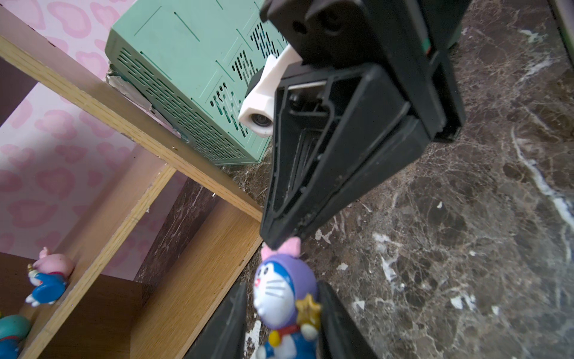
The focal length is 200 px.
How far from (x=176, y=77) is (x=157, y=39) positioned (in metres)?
0.05

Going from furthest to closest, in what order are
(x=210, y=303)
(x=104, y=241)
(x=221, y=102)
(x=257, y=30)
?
1. (x=257, y=30)
2. (x=221, y=102)
3. (x=210, y=303)
4. (x=104, y=241)

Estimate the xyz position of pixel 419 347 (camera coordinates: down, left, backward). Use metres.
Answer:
(0.121, -0.107, -0.154)

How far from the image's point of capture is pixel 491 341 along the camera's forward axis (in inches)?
5.34

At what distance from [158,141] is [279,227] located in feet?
0.54

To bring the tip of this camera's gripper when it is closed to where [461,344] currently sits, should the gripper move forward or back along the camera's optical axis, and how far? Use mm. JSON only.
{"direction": "forward", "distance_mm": 47}

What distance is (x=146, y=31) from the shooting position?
264 millimetres

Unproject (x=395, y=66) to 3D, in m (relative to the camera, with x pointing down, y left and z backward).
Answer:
(-0.032, -0.035, -0.062)

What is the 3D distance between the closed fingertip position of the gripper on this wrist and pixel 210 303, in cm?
23.6

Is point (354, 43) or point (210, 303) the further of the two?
point (210, 303)

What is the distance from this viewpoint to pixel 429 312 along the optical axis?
0.525ft

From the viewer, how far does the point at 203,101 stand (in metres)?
0.32

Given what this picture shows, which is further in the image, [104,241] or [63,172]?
[63,172]

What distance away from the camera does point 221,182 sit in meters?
0.24

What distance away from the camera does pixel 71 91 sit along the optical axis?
0.473 feet

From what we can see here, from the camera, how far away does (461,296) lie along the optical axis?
15.4 cm

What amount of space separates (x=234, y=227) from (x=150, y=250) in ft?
1.15

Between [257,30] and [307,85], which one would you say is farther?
[257,30]

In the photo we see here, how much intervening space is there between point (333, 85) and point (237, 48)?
361 millimetres

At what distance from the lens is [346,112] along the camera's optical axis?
6.8 cm

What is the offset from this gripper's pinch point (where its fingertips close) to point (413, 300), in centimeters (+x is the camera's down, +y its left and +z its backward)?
(4.5, -11.2, -7.4)

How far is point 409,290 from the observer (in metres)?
0.17

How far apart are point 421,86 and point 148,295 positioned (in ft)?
1.82

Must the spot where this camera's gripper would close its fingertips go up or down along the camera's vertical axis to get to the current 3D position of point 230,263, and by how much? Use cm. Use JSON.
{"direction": "down", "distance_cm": 6.6}

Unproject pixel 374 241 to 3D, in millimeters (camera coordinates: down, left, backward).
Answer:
(61, -98, -210)

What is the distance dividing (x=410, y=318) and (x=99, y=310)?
1.585ft

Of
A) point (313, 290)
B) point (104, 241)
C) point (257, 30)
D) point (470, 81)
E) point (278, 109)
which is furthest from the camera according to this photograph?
point (257, 30)
